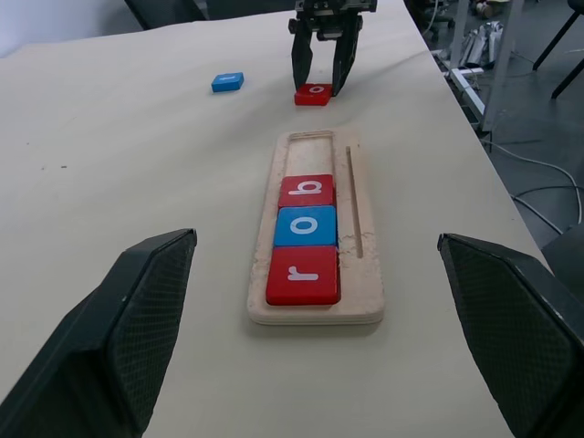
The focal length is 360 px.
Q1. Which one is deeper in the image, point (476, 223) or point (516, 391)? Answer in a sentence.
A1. Between point (476, 223) and point (516, 391), the one that lies farther from the camera is point (476, 223).

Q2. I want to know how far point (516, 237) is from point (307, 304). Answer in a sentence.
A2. The straight-line distance between point (516, 237) and point (307, 304) is 12.5 cm.

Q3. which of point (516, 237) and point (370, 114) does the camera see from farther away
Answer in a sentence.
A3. Checking point (516, 237) against point (370, 114), the farther from the camera turns out to be point (370, 114).

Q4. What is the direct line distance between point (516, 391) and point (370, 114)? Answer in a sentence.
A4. Taking depth into account, point (516, 391) and point (370, 114) are 28.6 cm apart.

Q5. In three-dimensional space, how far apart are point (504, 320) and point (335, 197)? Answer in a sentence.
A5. The real-world distance between point (504, 320) and point (335, 197) is approximately 16.6 cm.

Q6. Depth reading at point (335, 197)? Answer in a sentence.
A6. Point (335, 197) has a depth from the camera of 23.4 cm.

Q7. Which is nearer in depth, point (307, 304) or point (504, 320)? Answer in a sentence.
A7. Of point (504, 320) and point (307, 304), the one nearer the lens is point (504, 320).

